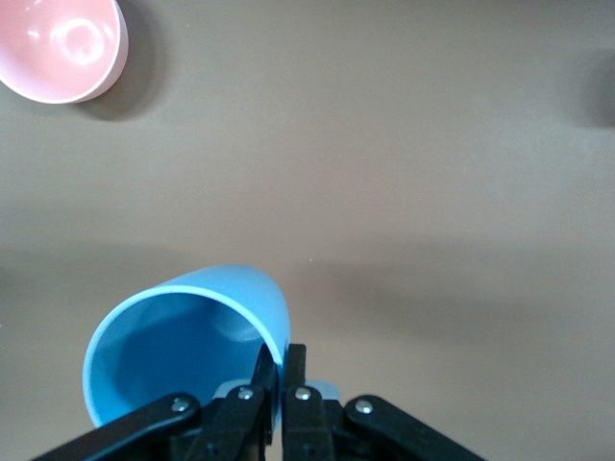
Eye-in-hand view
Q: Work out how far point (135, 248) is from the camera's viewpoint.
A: Estimated at 43.0 cm.
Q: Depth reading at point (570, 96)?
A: Roughly 39.5 cm from the viewpoint.
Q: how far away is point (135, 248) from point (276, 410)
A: Roughly 35.2 cm in a straight line.
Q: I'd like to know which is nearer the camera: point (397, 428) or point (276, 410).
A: Closer: point (397, 428)
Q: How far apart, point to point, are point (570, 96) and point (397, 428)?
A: 43.8 cm or so.
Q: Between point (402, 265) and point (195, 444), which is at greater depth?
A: The more distant is point (402, 265).
